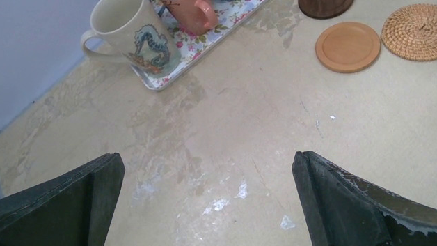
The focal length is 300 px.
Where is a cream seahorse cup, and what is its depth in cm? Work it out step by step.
Location: (131, 29)
Edge pixels: (91, 14), (172, 39)
Span in pixels = √((172 − 91)² + (39 − 14)²) = 85 px
Physical span ≈ 12.7 cm
Depth = focal length × physical span / span in pixels = 300 × 12.7 / 85 = 44.8 cm
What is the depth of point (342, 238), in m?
0.095
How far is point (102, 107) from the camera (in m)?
0.552
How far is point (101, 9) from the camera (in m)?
0.453
